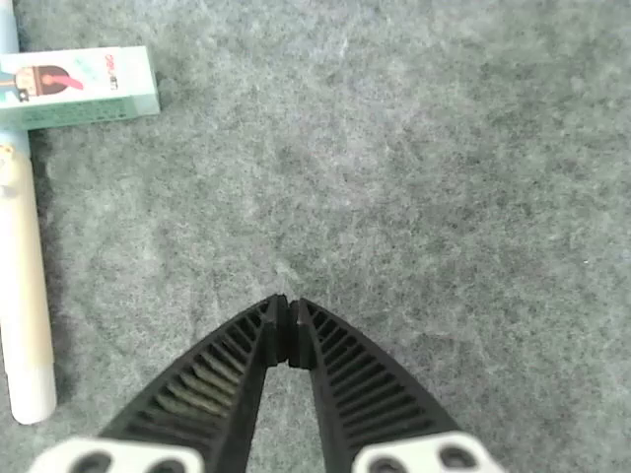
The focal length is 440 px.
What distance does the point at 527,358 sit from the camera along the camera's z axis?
0.139 meters

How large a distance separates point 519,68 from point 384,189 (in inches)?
2.48

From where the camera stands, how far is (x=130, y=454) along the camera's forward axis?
70 mm

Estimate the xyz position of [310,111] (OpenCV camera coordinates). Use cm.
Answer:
(-0.5, -4.2, 15.0)

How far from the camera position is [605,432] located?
135 millimetres

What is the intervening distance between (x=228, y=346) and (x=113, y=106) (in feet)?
0.288

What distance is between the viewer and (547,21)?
15.5cm

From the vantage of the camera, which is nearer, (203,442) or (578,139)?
(203,442)

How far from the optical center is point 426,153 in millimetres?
149

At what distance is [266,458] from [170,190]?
0.090 m

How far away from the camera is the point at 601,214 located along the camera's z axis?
5.71 inches

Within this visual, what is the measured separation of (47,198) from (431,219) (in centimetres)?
12.6

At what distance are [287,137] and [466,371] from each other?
95 mm

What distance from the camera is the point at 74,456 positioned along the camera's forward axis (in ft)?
0.227

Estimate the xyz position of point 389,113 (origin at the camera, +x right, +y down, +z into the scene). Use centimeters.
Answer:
(2.2, -4.2, 15.0)

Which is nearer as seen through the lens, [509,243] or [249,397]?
[249,397]

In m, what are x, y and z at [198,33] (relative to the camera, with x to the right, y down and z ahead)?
(-0.044, -0.070, 0.154)

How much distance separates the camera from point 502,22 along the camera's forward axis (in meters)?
0.155

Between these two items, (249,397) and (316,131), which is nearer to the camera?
(249,397)

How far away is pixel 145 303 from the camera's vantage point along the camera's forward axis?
0.463 feet
